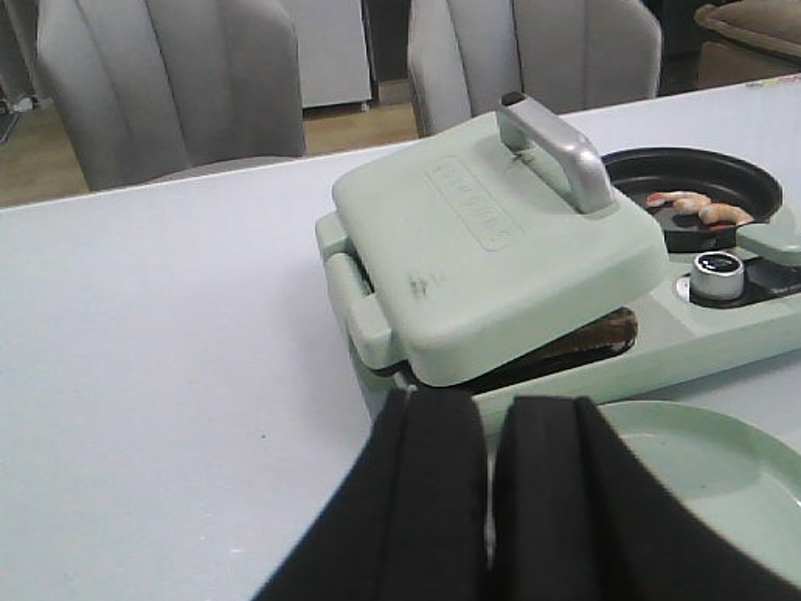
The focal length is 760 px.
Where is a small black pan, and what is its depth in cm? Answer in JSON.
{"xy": [640, 173], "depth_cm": 67.5}
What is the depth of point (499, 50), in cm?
142.6
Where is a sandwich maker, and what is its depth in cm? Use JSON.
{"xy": [502, 266], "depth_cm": 43.6}
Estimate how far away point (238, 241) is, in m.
0.724
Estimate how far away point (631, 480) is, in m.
0.089
